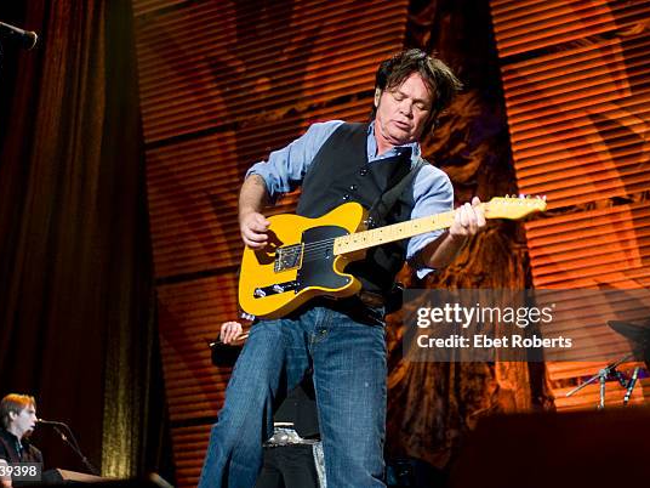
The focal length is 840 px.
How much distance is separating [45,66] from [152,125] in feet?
2.71

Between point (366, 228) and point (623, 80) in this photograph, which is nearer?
point (366, 228)

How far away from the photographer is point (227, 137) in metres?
5.69

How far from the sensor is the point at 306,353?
2724 millimetres

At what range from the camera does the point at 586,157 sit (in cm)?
465

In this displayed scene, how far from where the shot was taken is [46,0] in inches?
235

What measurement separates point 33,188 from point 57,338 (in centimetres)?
102

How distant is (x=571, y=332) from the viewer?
179 inches

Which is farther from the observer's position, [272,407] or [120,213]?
[120,213]

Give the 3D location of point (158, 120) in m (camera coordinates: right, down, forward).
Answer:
(-1.17, -0.86, 5.94)

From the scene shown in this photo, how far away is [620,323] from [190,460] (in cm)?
286

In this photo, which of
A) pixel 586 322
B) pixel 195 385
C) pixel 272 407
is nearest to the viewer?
pixel 272 407

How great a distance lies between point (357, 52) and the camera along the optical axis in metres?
5.35

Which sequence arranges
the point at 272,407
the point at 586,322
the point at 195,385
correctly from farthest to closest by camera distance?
the point at 195,385 → the point at 586,322 → the point at 272,407

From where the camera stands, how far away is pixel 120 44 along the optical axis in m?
6.13

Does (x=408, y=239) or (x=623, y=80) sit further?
(x=623, y=80)

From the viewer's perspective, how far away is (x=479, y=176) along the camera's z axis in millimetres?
5000

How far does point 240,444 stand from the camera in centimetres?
253

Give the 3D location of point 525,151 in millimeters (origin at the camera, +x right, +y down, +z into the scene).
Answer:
(1147, -530, 4810)

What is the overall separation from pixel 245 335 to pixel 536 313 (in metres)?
1.90

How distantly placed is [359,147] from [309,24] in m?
2.77

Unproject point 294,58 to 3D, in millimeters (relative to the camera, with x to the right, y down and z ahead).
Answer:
(-203, -1212, 5538)

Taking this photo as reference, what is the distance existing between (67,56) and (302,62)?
169cm
